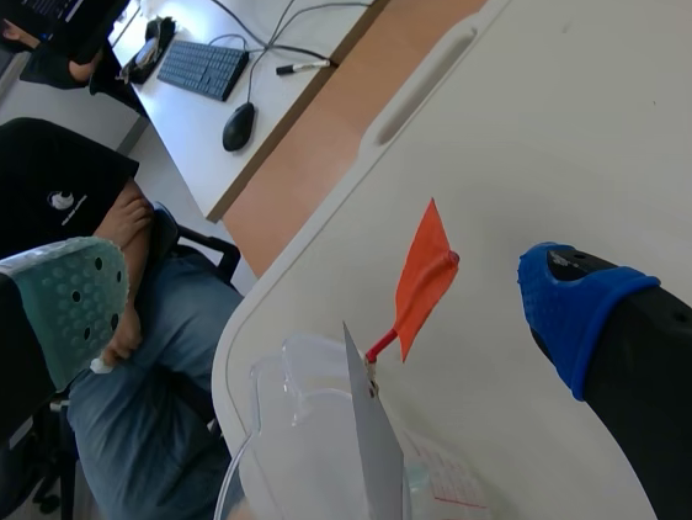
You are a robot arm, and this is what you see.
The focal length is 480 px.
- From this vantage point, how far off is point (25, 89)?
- It's 274.0 centimeters away.
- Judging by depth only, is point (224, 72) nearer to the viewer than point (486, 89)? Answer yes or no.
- no
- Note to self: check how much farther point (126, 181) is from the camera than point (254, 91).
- Depth difference is 18.5 centimeters.
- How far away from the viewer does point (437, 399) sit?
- Close to 25.1 centimeters.
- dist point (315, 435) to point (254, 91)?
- I get 84.1 centimeters.
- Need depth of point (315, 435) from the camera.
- 20.2 centimeters.
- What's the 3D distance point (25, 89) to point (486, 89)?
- Around 320.7 centimeters, point to point.
